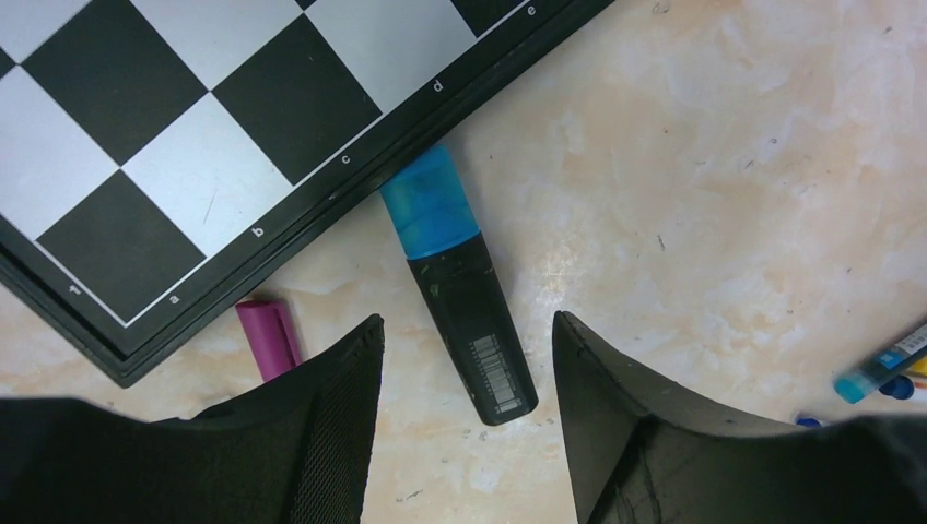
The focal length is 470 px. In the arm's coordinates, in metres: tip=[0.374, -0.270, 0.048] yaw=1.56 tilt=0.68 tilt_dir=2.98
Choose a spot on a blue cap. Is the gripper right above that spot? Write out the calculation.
Blue cap: pixel (423, 195)
Going straight down, the gripper lands at: (465, 308)
Gap right in the picture ≈ -0.013 m
Gap up in the picture ≈ 0.039 m
Picture right, in the arm's axes = (cos(yaw), sin(yaw)) = (cos(1.56), sin(1.56)) = (0.011, 1.000)
Picture up, in the arm's axes = (-sin(yaw), cos(yaw)) = (-1.000, 0.011)
Move = gap right × picture right + gap up × picture up = -0.013 × (0.011, 1.000) + 0.039 × (-1.000, 0.011) = (-0.039, -0.013) m
New position = tip + move = (0.374, -0.270) + (-0.039, -0.013) = (0.335, -0.283) m
Length of the move = √((-0.039)² + (-0.013)²) = 0.041 m
Lined up (within 0.02 m)? 0.041 ≥ 0.02, so no
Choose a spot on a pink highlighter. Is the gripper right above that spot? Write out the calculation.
Pink highlighter: pixel (261, 316)
Going straight down, the gripper lands at: (465, 308)
Gap right in the picture ≈ -0.070 m
Gap up in the picture ≈ -0.003 m
Picture right, in the arm's axes = (cos(yaw), sin(yaw)) = (cos(1.56), sin(1.56)) = (0.011, 1.000)
Picture up, in the arm's axes = (-sin(yaw), cos(yaw)) = (-1.000, 0.011)
Move = gap right × picture right + gap up × picture up = -0.070 × (0.011, 1.000) + (-0.003) × (-1.000, 0.011) = (0.002, -0.070) m
New position = tip + move = (0.374, -0.270) + (0.002, -0.070) = (0.376, -0.340) m
Length of the move = √(0.002² + (-0.070)²) = 0.070 m
Lined up (within 0.02 m)? 0.070 ≥ 0.02, so no
